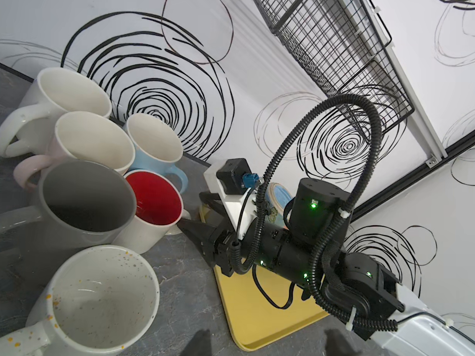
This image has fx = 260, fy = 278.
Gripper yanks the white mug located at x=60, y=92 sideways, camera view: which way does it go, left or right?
right
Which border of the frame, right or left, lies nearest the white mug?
left
